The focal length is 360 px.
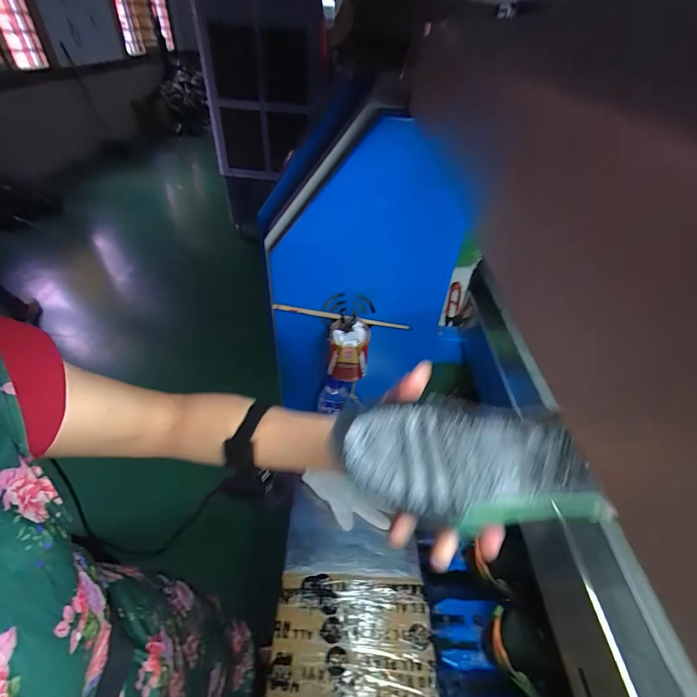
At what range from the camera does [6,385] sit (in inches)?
8.38

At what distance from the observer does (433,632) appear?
23.44 inches

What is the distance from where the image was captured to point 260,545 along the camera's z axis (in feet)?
2.692

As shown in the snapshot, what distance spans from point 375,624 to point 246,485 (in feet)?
1.403

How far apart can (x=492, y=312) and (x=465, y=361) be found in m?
0.101

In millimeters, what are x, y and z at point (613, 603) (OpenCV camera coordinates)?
(207, 199, 284)

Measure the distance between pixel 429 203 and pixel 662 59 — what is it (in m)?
0.280

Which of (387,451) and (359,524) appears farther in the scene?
(359,524)

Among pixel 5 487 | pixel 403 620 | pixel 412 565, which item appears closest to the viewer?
pixel 5 487

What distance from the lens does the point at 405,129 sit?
411 mm

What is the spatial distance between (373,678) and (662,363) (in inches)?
22.87

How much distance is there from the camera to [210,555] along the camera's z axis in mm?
806

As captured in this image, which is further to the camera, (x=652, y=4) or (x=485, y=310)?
(x=485, y=310)

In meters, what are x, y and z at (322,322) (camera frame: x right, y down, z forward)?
(-0.044, -0.044, 0.618)

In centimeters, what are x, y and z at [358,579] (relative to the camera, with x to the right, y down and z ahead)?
(1.6, 39.1, 61.3)

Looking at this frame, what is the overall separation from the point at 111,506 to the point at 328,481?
1.190ft

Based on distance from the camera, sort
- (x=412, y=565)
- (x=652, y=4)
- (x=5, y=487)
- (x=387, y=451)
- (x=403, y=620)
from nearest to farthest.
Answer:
1. (x=5, y=487)
2. (x=387, y=451)
3. (x=652, y=4)
4. (x=403, y=620)
5. (x=412, y=565)

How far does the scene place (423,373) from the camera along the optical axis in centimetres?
28.6

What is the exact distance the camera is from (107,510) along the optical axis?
1.648ft

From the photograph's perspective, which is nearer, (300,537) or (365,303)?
(365,303)

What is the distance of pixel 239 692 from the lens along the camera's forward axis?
0.582 metres

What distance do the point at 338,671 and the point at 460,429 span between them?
475mm

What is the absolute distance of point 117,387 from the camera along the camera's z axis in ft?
1.080
